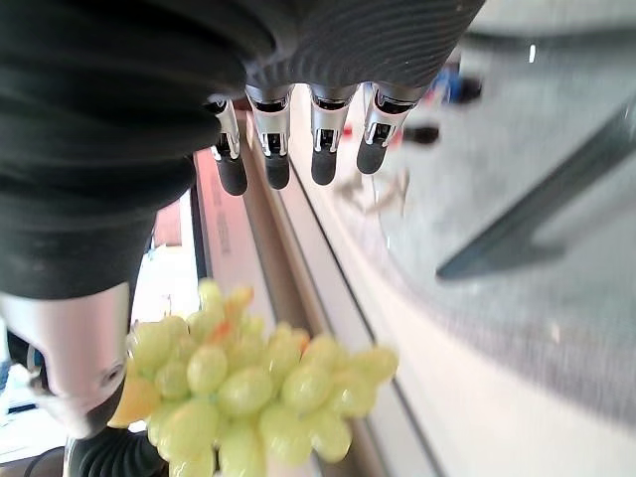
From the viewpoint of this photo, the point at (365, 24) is 0.07 m away.
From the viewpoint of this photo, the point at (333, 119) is 0.15 m away.
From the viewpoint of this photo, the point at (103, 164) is 0.05 m away.
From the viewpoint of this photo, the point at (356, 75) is 0.08 m away.
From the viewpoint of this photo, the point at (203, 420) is 0.13 m away.
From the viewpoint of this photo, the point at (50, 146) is 0.04 m away.
